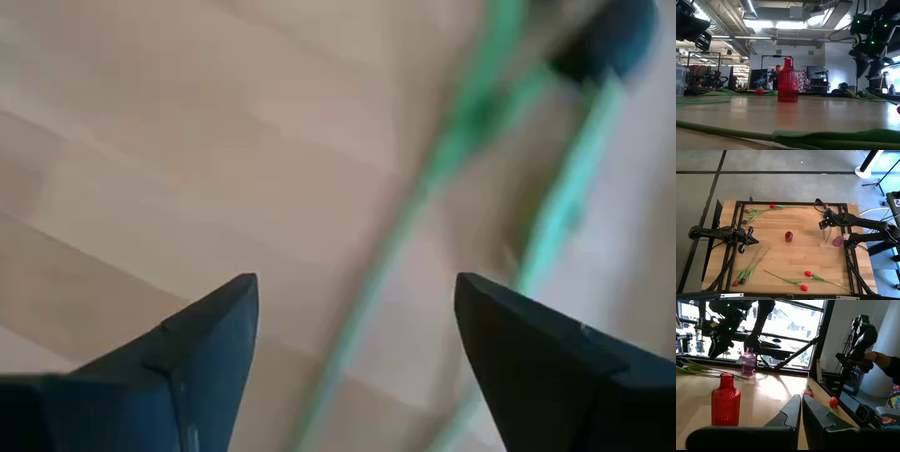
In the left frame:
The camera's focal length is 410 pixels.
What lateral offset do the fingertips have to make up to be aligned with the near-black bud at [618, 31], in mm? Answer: right: 130
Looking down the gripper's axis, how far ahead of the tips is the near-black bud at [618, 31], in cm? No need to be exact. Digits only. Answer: 11
